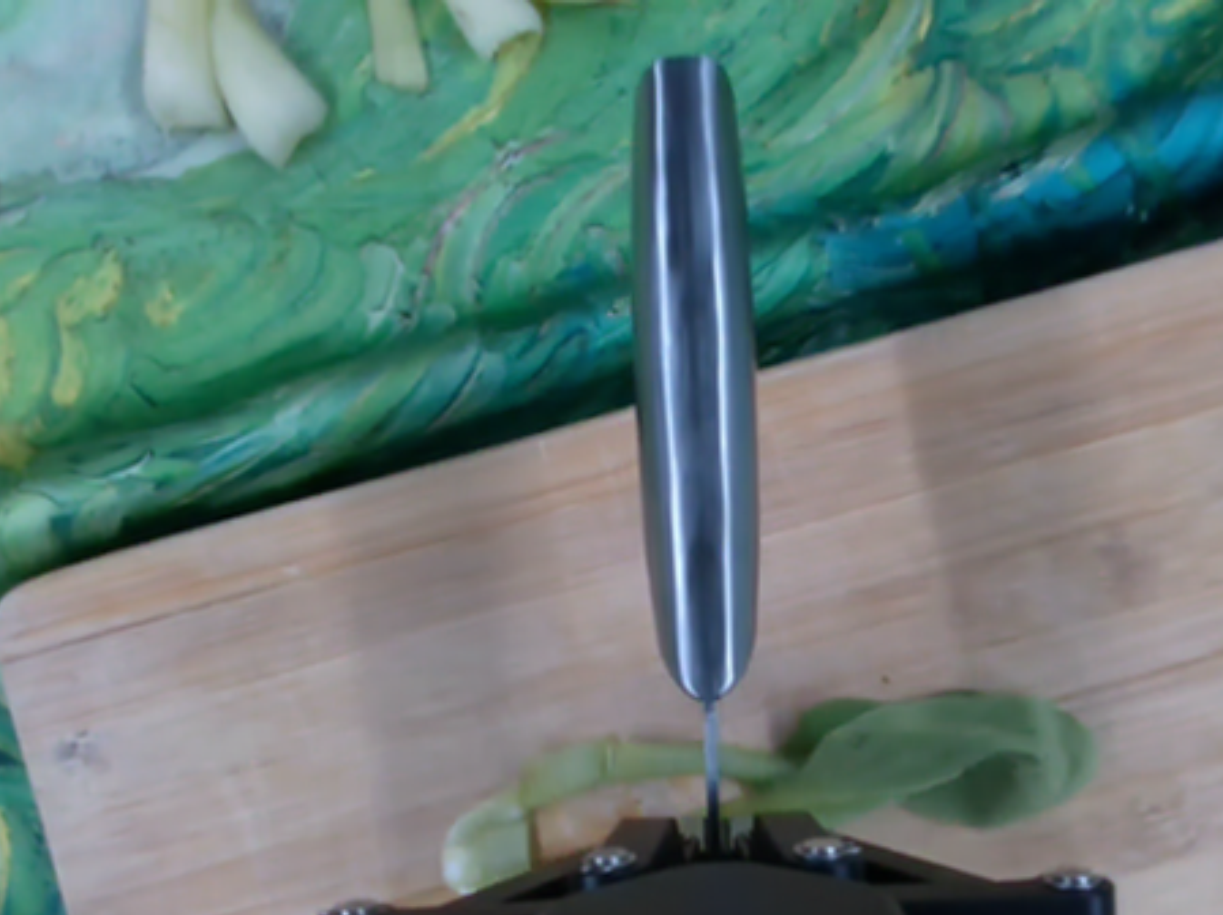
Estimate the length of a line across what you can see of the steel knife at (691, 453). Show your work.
True size ~ 1.6 cm
Edges: (641, 456), (755, 451)
Size in pixels = sqrt((755 - 641)**2 + (456 - 451)**2) = 114 px
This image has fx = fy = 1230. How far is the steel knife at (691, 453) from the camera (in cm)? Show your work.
Depth = focal length * true size / size in pixels = 1230 * 1.6 / 114 = 17.3 cm
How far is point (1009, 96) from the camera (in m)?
0.308
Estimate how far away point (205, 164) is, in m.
0.312
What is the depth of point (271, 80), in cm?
31.0
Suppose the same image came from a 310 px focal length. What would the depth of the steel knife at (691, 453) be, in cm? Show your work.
Depth = focal length * true size / size in pixels = 310 * 1.6 / 114 = 4.4 cm
